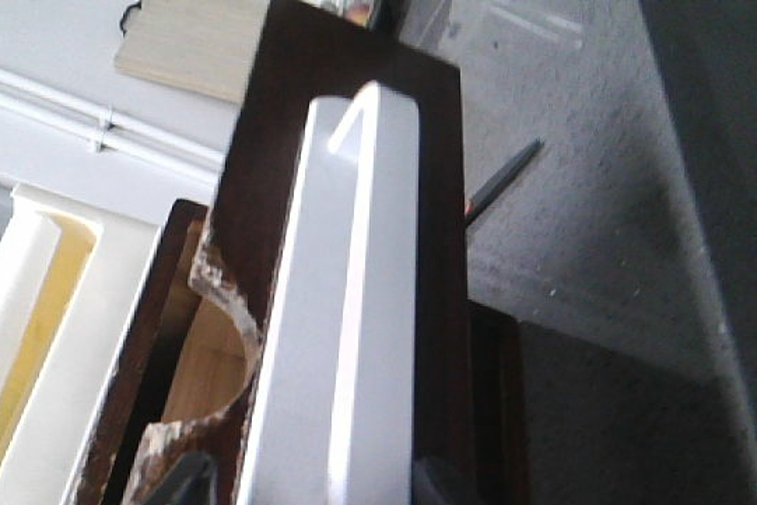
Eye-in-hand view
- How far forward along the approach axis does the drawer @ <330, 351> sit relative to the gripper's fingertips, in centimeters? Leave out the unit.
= 1.3
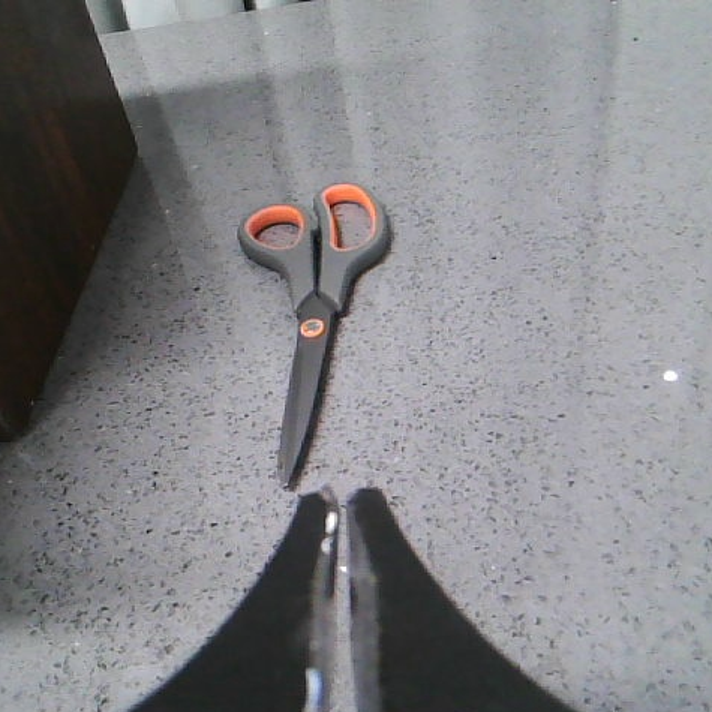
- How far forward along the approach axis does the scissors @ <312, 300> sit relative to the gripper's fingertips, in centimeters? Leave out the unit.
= 22.5
